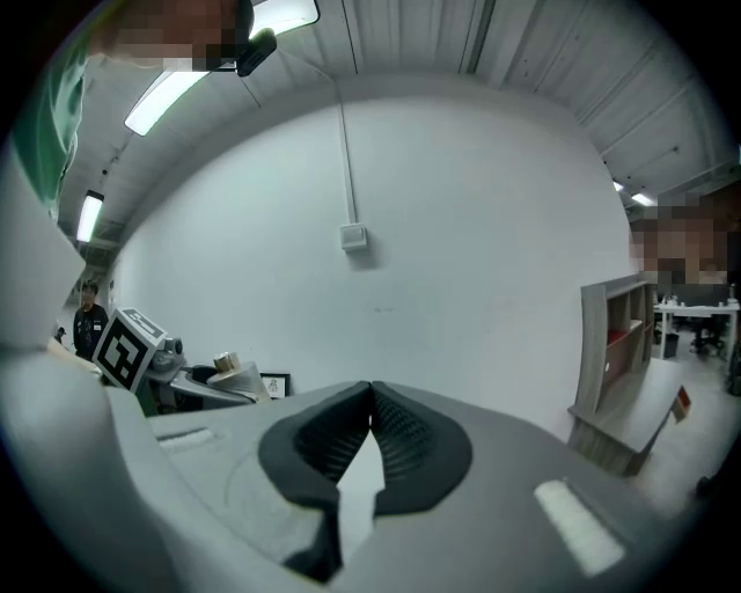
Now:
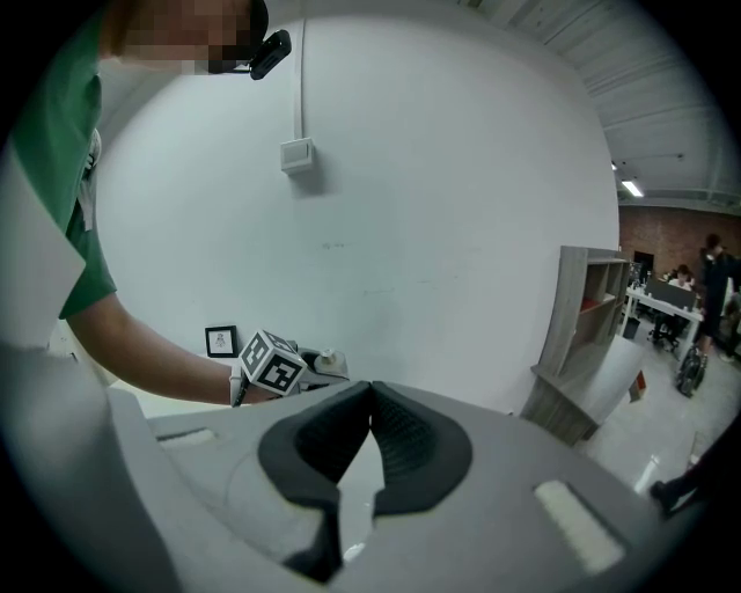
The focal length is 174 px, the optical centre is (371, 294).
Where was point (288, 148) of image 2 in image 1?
[346, 231]
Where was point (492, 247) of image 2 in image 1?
[518, 301]
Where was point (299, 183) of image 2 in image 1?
[355, 259]
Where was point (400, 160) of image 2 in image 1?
[434, 237]
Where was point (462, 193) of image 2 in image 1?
[487, 259]
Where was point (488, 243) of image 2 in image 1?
[513, 298]
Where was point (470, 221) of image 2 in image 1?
[496, 282]
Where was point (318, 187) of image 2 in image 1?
[371, 262]
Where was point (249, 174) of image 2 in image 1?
[312, 248]
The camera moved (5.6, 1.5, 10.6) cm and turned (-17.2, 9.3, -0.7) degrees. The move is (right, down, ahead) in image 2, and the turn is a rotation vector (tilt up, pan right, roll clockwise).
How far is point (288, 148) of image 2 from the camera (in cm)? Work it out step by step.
In image 1: (346, 231)
Lens distortion: too large to triangulate
Depth by eye ~ 36.3 cm
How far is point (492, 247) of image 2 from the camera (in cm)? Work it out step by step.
In image 1: (518, 301)
Lens distortion: too large to triangulate
Depth by eye ~ 51.8 cm
